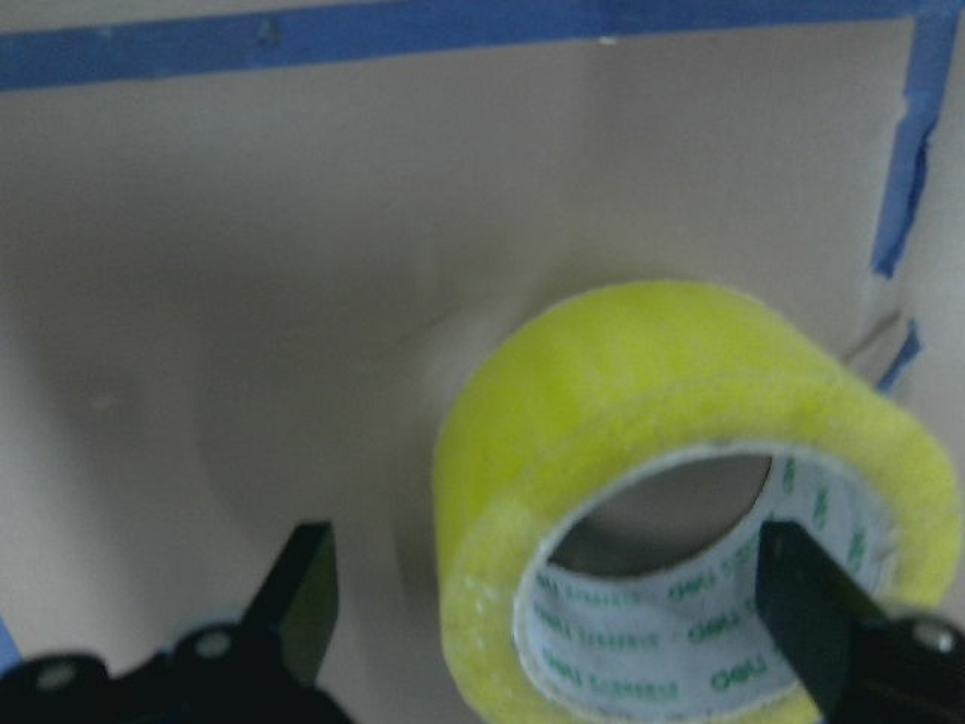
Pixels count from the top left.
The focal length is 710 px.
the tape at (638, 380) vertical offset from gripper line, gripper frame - up: 1.6 inches
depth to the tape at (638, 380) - 5.2 inches
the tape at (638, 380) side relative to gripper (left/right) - right
